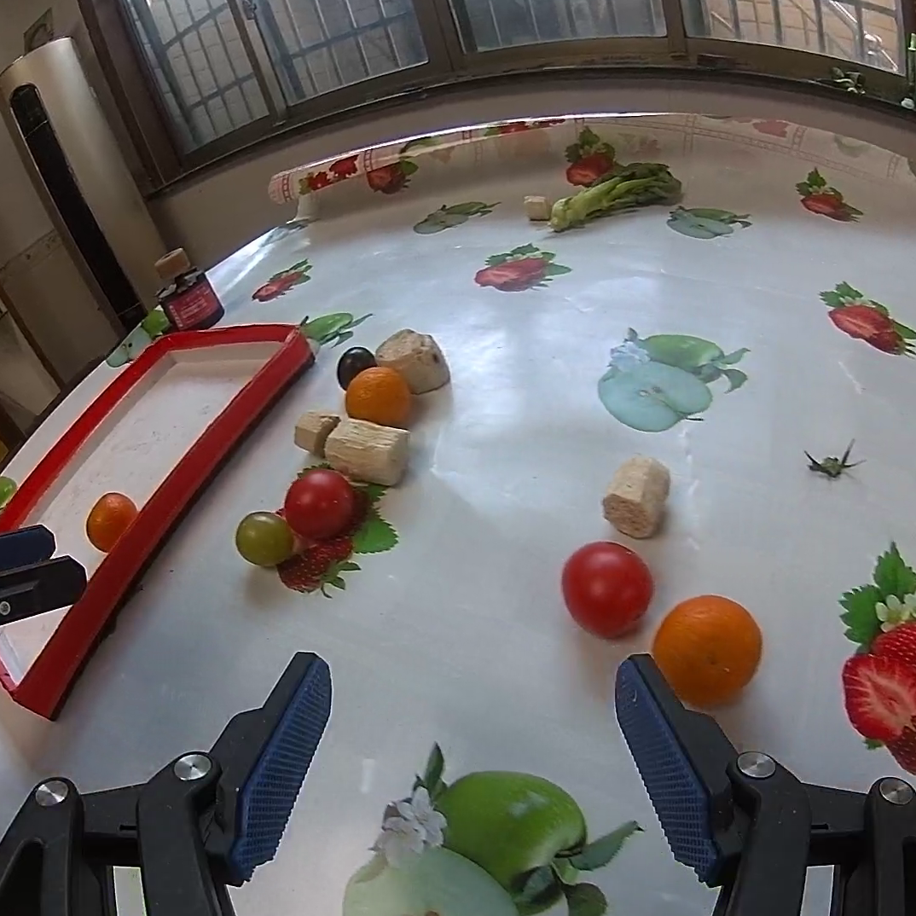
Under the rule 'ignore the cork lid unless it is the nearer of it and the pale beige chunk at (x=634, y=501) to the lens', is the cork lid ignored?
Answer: yes
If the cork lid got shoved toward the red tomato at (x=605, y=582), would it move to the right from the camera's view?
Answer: yes
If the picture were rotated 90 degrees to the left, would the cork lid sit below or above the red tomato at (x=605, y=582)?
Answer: below
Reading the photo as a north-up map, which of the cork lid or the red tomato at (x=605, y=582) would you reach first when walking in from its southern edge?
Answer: the red tomato
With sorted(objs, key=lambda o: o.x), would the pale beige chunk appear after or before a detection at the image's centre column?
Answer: after
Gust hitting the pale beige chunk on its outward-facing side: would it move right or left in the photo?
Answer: left
